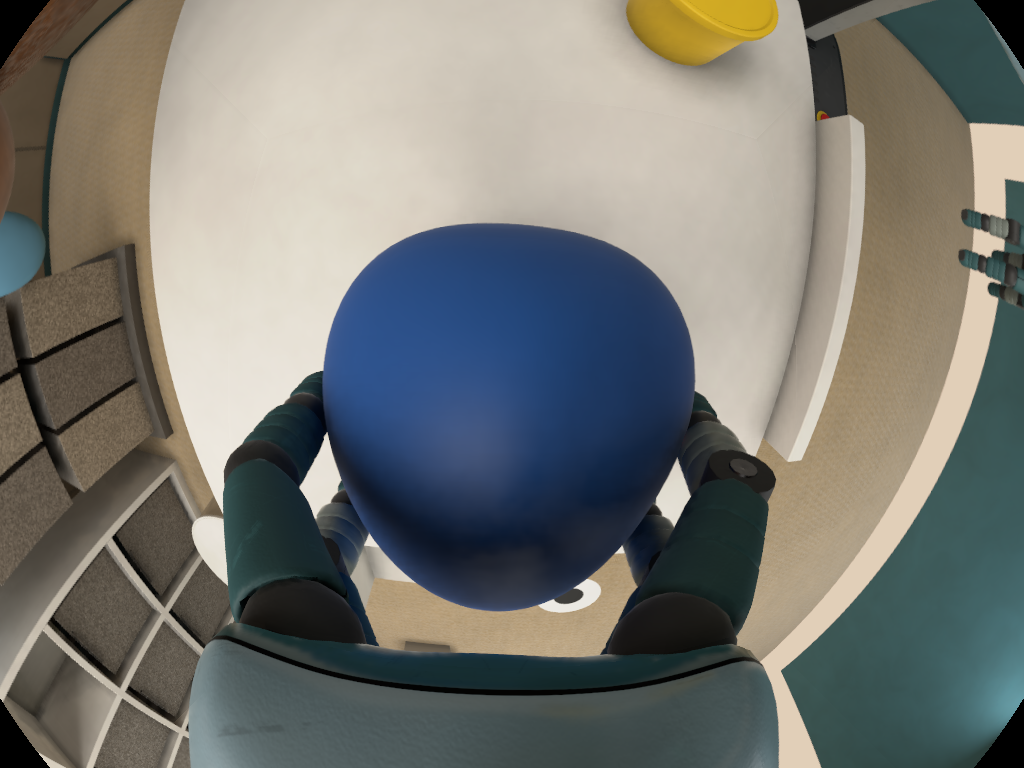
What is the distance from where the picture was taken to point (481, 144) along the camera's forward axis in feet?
0.758

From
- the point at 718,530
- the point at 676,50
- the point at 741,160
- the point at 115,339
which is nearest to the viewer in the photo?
the point at 718,530

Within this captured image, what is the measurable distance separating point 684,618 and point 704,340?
31.0 centimetres

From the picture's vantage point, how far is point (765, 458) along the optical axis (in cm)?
100.9

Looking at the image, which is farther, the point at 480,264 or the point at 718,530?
the point at 480,264

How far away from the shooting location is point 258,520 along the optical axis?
4.6 centimetres

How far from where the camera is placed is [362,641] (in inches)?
1.53

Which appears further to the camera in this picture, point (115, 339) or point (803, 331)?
point (115, 339)

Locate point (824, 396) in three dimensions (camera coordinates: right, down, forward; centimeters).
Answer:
(31.4, 1.3, 26.9)

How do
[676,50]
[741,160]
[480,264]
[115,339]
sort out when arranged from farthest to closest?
[115,339] → [741,160] → [676,50] → [480,264]

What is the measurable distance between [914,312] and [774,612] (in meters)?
1.910

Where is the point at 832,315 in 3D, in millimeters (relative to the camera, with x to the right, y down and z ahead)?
(298, -64, 240)

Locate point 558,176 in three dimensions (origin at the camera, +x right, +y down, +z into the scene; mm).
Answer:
(35, -157, 243)

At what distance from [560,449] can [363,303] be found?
5.8 cm

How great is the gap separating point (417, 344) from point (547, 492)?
3.7 centimetres

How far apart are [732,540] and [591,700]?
3.8 cm

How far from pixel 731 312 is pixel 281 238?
1.333 ft

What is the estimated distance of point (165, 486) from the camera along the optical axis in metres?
0.922

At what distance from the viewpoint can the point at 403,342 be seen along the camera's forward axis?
6.9 cm

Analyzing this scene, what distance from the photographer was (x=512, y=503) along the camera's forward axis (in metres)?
0.061

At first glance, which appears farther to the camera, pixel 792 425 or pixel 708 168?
pixel 792 425

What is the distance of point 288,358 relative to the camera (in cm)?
29.5

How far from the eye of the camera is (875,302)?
785 millimetres
